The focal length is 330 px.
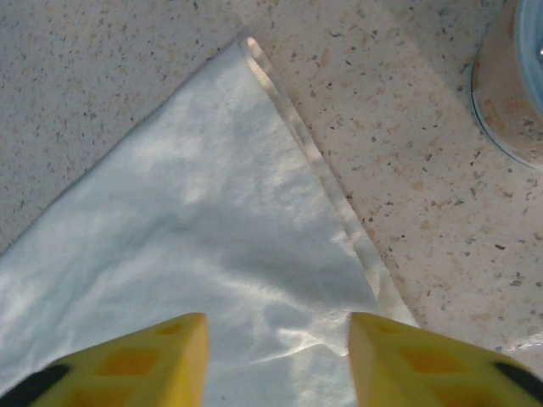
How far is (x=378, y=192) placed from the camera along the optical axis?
0.146 meters

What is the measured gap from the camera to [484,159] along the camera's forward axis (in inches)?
5.07

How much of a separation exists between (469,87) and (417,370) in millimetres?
109

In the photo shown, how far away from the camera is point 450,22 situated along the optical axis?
12.7 cm

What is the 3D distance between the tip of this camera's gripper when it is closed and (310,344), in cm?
8.5

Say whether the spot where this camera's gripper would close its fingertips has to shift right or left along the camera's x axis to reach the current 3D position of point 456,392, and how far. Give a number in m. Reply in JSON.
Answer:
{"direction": "right", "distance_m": 0.031}

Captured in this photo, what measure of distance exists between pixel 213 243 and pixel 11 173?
7.09 inches

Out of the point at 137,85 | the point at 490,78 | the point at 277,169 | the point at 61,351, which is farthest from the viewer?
the point at 61,351

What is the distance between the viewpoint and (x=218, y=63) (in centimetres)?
16.7

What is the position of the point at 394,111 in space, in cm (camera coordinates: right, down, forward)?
(5.1, -4.0, 13.9)

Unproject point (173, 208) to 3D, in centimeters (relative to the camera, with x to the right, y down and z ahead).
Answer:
(-5.7, 0.1, 19.1)

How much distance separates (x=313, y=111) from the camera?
0.498 feet

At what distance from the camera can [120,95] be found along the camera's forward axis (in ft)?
0.640

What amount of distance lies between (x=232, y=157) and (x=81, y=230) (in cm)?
12.8

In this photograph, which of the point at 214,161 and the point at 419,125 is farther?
the point at 214,161

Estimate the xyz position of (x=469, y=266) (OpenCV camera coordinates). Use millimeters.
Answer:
(81, 25, 136)

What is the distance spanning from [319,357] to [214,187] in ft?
0.338

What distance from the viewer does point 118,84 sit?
19.5 cm

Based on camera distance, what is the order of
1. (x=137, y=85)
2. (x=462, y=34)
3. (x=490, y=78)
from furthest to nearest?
(x=137, y=85) > (x=462, y=34) > (x=490, y=78)

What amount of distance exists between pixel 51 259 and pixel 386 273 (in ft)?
0.762

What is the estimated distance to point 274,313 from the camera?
0.572 feet

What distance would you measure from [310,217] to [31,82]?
8.37 inches

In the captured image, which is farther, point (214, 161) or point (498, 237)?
point (214, 161)

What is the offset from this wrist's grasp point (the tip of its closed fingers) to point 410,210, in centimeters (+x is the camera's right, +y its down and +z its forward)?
(5.7, -3.3, 4.9)

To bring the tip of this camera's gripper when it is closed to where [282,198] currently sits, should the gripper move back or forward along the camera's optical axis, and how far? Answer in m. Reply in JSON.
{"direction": "forward", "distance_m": 0.071}

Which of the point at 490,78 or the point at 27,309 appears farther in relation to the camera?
the point at 27,309

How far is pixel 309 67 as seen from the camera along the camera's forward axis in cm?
15.0
